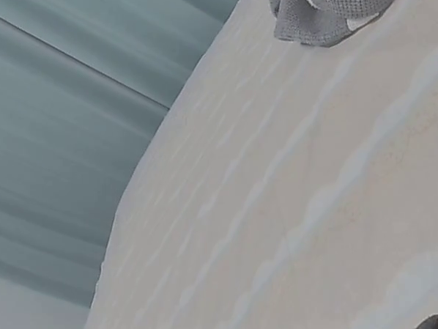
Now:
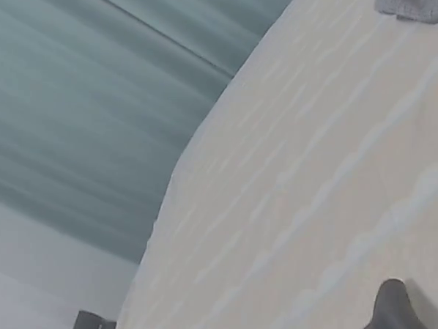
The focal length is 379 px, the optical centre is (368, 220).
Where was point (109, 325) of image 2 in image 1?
out of view
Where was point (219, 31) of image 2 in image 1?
[156, 66]
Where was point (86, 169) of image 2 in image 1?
[32, 215]
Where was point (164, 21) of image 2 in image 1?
[99, 58]
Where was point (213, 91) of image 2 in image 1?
[152, 126]
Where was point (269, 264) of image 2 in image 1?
[193, 299]
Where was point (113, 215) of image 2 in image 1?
[63, 259]
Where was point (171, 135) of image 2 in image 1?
[115, 173]
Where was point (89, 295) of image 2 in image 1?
out of view
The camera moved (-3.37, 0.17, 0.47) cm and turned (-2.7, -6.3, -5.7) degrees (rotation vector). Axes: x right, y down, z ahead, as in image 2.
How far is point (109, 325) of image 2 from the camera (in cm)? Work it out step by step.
In image 1: out of view, so can't triangulate
Estimated depth ≈ 199.3 cm
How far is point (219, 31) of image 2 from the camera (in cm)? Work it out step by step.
In image 1: (156, 66)
Lens distortion: too large to triangulate
Estimated depth ≈ 133.8 cm
